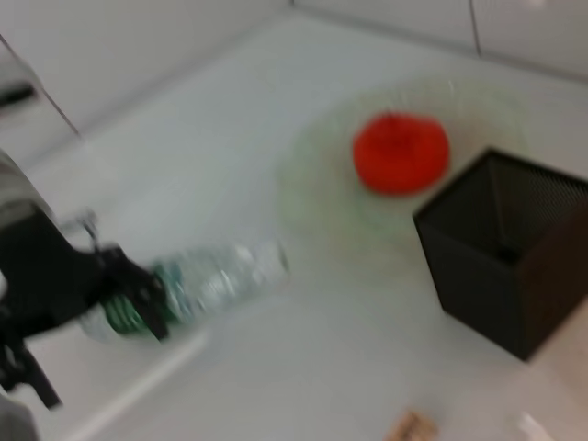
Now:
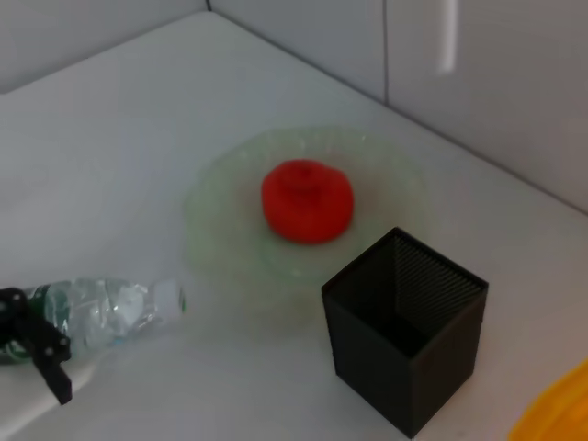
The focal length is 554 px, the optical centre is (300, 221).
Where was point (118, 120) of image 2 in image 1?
[215, 116]
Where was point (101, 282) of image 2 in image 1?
[208, 250]
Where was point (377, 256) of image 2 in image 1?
[470, 180]
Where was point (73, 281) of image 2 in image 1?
[184, 252]
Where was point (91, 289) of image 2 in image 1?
[199, 258]
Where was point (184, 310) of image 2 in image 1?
[288, 272]
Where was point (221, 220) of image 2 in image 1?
[315, 184]
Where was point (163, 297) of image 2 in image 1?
[265, 257]
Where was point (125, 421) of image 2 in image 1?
[242, 374]
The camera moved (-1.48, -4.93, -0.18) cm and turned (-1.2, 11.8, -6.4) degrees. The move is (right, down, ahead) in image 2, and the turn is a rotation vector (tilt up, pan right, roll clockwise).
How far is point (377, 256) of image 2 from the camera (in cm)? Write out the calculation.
In image 1: (470, 180)
Lens distortion: small
Without the rotation = (470, 180) rotated by (1.2, -11.8, 6.4) degrees = (355, 182)
Disparity in y = 182 - 256 = -74 px
Pixels from centre = 182 - 221 = -39 px
Depth = (focal length · move down - pixels from centre · move ahead) / disparity = (554 · (-4.93) - (-39) · (-0.18)) / (-74) = (-2731.22 - 7.02) / (-74) = -2738.24 / (-74) = 37.0 cm
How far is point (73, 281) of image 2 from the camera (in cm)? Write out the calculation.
In image 1: (184, 252)
Lens distortion: small
Without the rotation = (184, 252) rotated by (1.2, -11.8, 6.4) degrees = (56, 221)
Disparity in y = 221 - 281 = -60 px
Pixels from centre = 221 - 221 = 0 px
Depth = (focal length · move down - pixels from centre · move ahead) / disparity = (554 · (-4.93) - 0 · (-0.18)) / (-60) = (-2731.22 - 0) / (-60) = -2731.22 / (-60) = 45.5 cm
